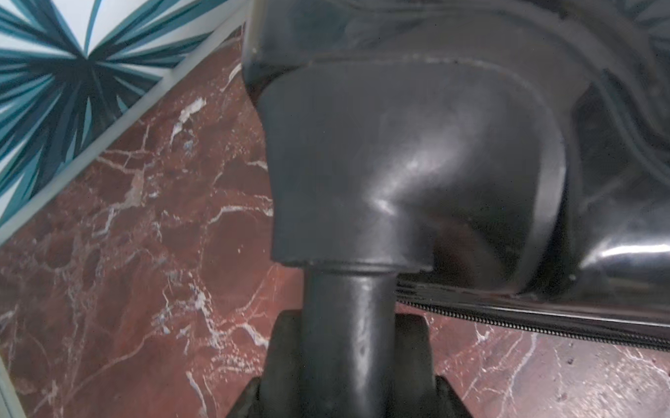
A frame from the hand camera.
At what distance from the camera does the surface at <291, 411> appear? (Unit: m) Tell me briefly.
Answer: The distance between the lens and the surface at <291, 411> is 0.074 m.
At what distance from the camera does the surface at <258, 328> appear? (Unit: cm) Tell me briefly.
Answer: The z-distance from the camera to the surface at <258, 328> is 30.5 cm.
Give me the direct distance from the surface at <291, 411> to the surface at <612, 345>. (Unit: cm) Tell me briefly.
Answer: The real-world distance between the surface at <291, 411> and the surface at <612, 345> is approximately 29.2 cm.
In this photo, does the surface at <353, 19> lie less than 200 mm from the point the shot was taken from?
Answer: Yes.
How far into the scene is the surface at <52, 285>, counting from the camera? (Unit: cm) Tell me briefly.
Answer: The estimated depth of the surface at <52, 285> from the camera is 35.3 cm.
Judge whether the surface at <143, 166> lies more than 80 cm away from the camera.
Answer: No.
